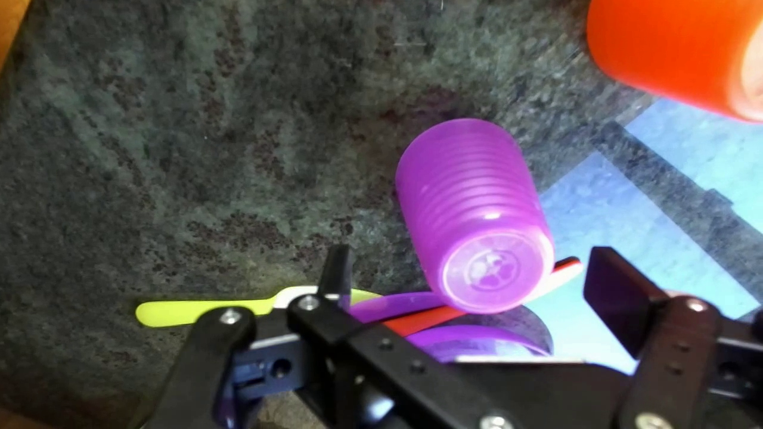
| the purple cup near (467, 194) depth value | 7.4 inches. |
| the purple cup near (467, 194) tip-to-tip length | 4.0 inches. |
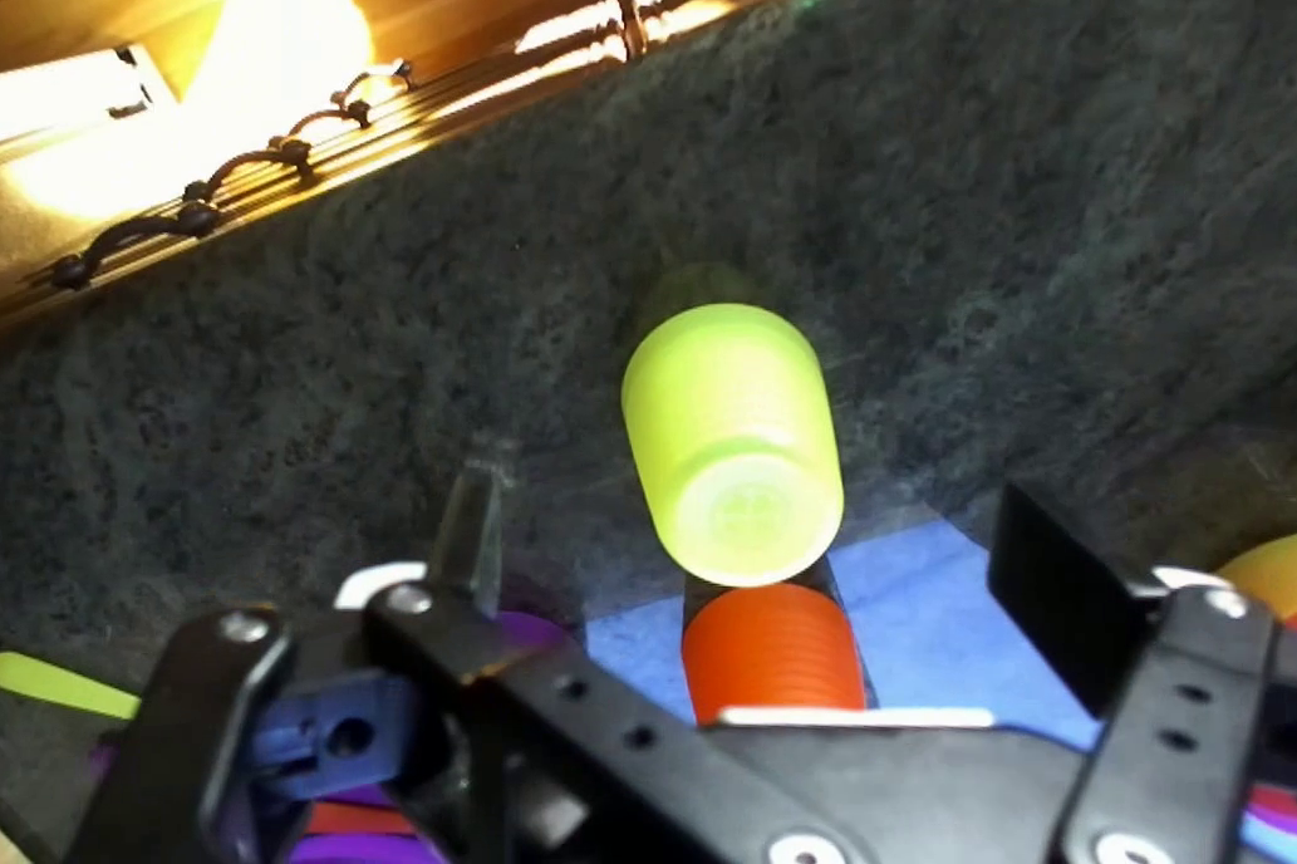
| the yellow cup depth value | 11.0 inches. |
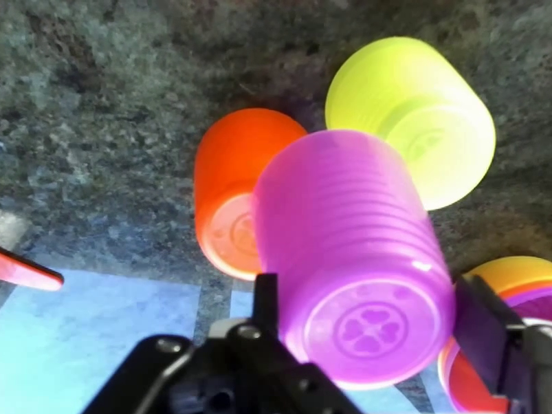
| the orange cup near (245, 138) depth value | 10.1 inches. |
